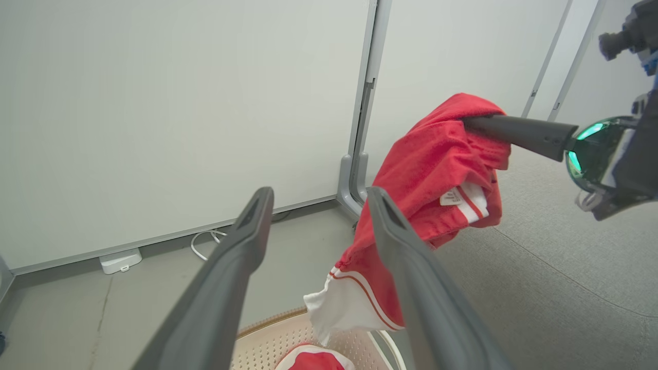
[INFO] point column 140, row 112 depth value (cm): 54.2
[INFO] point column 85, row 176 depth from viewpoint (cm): 54.0
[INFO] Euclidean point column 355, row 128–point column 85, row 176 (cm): 73.9
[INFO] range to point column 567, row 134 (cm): 14.6
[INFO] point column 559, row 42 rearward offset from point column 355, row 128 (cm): 24.5
